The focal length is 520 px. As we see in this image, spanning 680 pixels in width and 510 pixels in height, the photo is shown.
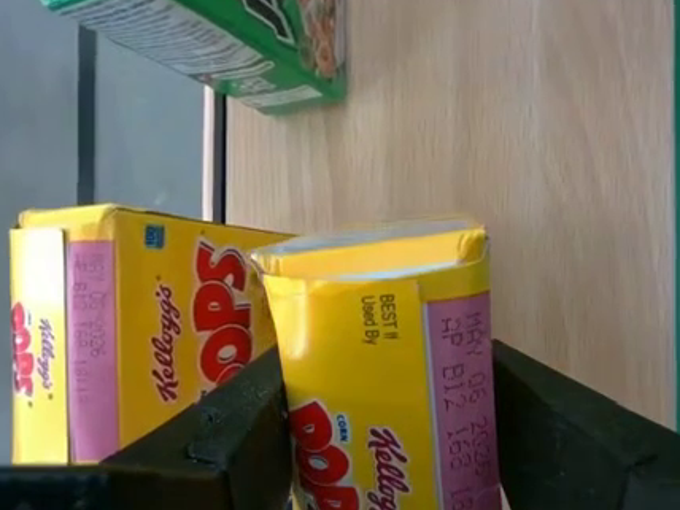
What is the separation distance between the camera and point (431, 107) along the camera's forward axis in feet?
0.722

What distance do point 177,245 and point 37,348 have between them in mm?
44

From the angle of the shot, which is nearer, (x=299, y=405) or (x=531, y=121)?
(x=299, y=405)

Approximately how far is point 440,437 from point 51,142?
176.5 cm

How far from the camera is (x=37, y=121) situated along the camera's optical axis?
1585mm

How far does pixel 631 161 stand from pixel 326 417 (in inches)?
6.69

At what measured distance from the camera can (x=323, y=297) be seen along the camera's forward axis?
0.074 m

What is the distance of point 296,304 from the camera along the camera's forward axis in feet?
0.252

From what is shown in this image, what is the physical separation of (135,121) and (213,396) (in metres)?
1.505

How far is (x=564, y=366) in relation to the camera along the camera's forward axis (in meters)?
0.197

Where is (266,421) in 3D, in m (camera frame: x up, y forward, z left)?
(-0.024, 0.073, 0.011)

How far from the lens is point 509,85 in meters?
0.208

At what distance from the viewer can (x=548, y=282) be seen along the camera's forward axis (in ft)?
0.657

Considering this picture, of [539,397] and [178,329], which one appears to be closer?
[539,397]

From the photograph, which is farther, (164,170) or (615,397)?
(164,170)

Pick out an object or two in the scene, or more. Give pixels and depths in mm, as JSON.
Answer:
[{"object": "yellow box", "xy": [378, 394], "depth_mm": 73}]

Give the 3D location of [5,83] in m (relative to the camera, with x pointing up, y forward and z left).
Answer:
(0.546, 1.651, 1.066)

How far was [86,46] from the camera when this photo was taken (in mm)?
1509
